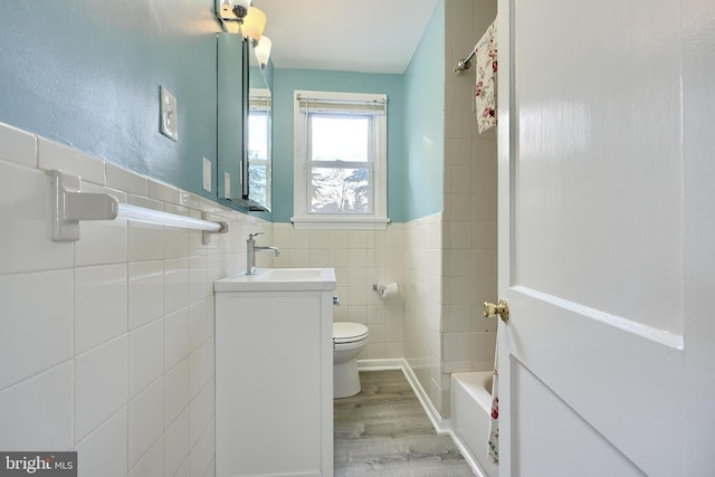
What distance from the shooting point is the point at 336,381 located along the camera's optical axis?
204cm

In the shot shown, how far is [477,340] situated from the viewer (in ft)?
5.70

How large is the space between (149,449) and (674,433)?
0.99 m

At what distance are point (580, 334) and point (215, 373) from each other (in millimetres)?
1201

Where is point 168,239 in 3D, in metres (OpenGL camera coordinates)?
(-0.51, 0.00, -0.83)

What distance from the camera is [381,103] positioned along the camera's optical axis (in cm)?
254

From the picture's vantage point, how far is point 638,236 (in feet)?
1.44

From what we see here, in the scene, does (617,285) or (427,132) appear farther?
(427,132)

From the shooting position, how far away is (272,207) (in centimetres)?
249

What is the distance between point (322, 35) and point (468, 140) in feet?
4.09

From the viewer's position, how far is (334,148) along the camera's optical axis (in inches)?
102

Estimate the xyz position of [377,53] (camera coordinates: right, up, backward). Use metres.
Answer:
(0.14, 1.37, -2.28)

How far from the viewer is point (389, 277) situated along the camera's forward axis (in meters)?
2.55

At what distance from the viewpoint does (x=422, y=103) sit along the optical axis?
2078 mm

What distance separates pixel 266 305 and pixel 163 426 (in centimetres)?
50

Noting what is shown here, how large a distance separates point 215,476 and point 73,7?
1485mm

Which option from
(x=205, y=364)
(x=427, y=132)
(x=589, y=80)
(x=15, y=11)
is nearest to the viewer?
(x=15, y=11)

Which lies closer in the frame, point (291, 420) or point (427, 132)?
point (291, 420)

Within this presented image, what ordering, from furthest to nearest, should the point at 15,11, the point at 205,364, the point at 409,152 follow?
the point at 409,152
the point at 205,364
the point at 15,11

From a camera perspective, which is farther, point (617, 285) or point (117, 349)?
point (117, 349)

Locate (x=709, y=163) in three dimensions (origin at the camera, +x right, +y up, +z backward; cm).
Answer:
(40, 8, -35)

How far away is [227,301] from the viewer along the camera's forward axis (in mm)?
1210

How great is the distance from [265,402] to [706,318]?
130 centimetres
